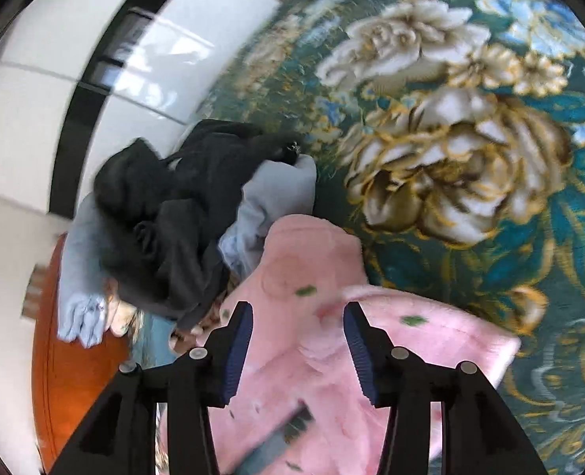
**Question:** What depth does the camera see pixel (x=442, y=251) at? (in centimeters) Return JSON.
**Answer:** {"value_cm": 15.7}

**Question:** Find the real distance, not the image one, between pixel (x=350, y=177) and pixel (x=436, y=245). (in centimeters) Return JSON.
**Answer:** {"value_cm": 10.9}

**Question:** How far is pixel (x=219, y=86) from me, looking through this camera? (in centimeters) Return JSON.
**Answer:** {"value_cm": 62.3}

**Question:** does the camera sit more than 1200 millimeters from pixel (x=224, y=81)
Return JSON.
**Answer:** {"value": false}

